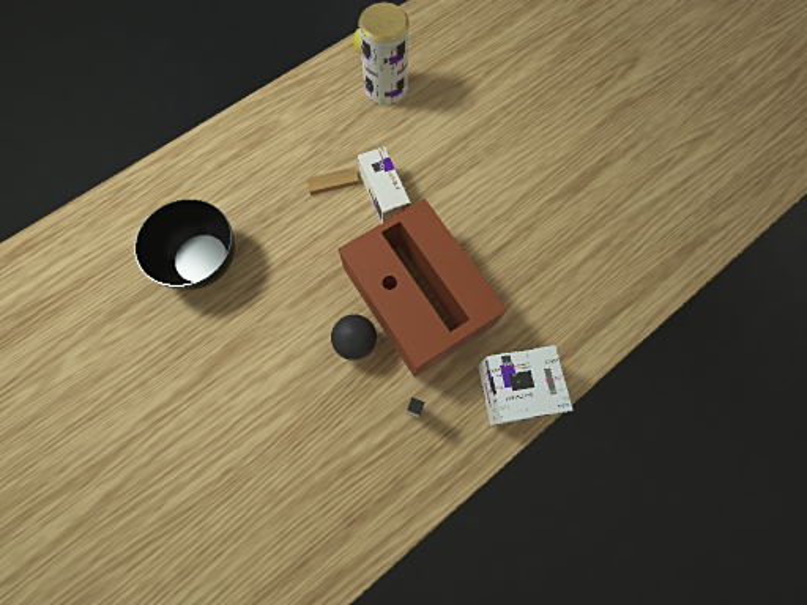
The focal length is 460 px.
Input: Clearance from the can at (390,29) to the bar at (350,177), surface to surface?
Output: Approx. 12 centimeters.
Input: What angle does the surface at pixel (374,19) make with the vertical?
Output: Approx. 90°.
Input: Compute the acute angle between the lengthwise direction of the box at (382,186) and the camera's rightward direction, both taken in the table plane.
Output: Approx. 68°.
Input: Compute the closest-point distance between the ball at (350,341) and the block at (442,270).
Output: Approx. 1 centimeter.
